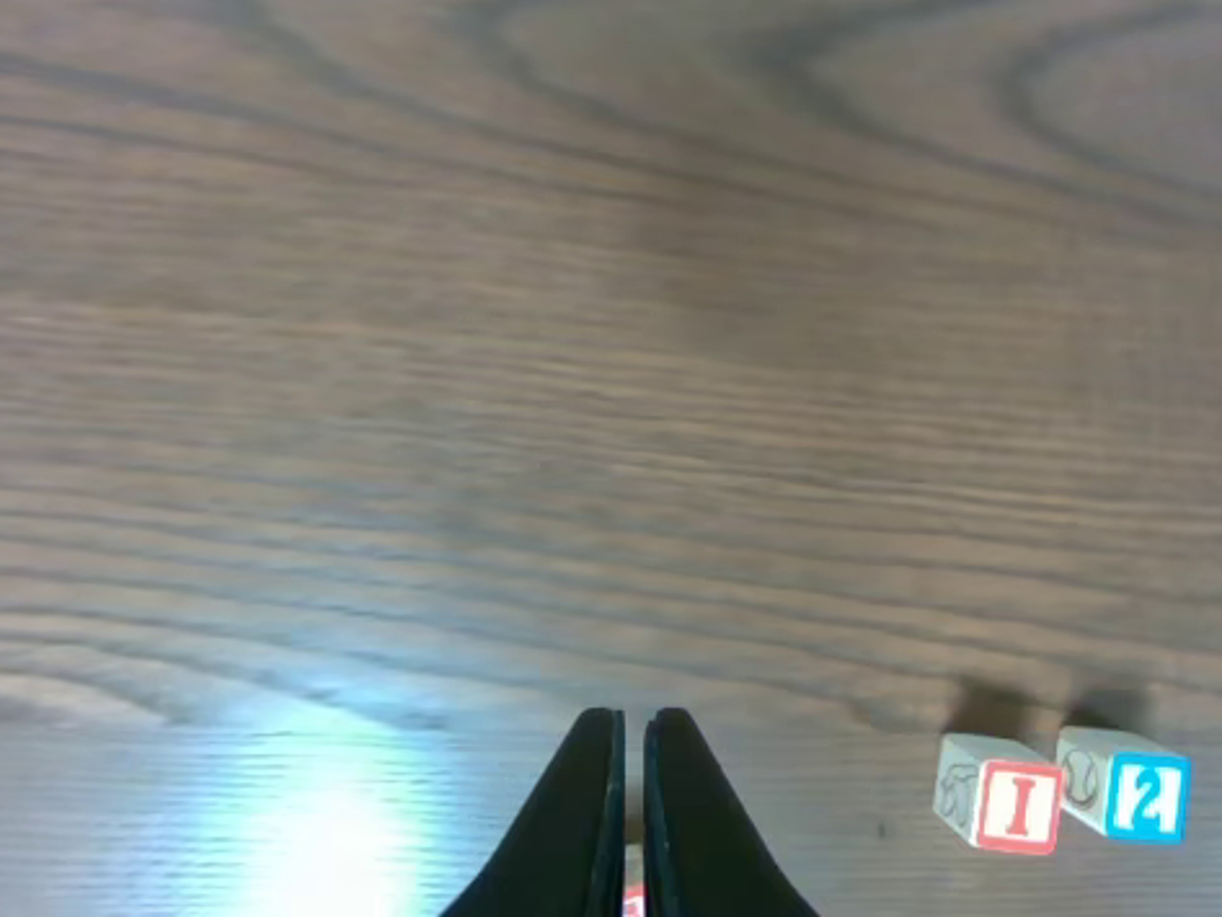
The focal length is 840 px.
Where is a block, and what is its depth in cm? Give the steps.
Pixel: (998, 791)
Opposite edges: (993, 848), (1006, 740)
Apparent size = √((1006 − 993)² + (848 − 740)²) = 109 px
True size ≈ 3.6 cm
Depth = focal length × true size ÷ apparent size = 840 × 3.6 ÷ 109 = 27.7 cm
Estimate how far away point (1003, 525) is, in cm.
31.6
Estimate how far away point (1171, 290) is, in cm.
32.4
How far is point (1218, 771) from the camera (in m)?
0.324
